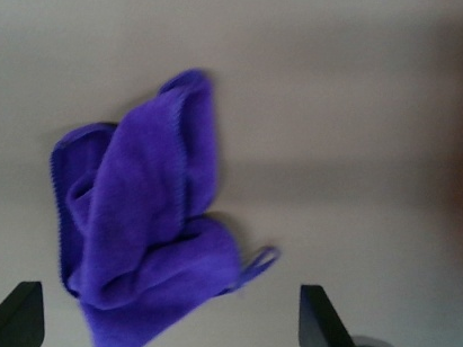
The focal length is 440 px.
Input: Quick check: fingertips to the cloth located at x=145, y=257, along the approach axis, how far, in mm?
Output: 107 mm
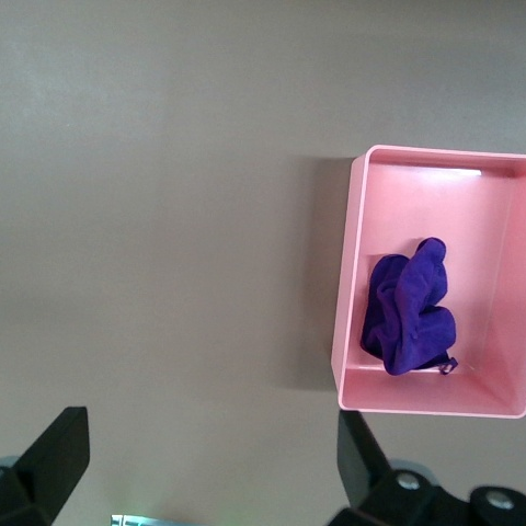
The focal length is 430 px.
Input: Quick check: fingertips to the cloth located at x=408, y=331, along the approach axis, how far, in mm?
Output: 357 mm
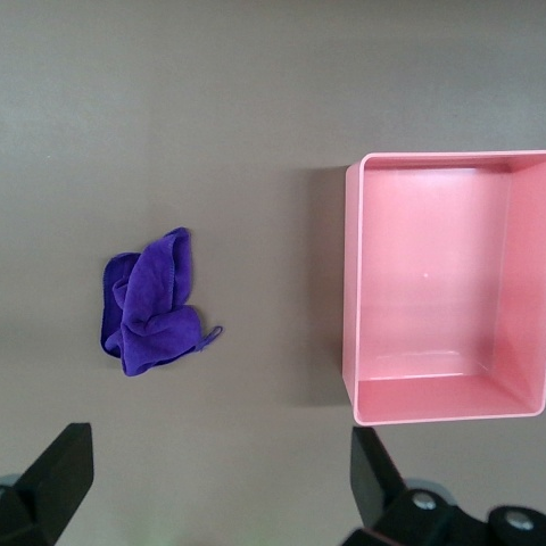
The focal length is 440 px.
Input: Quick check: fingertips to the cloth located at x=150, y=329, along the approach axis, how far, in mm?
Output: 377 mm
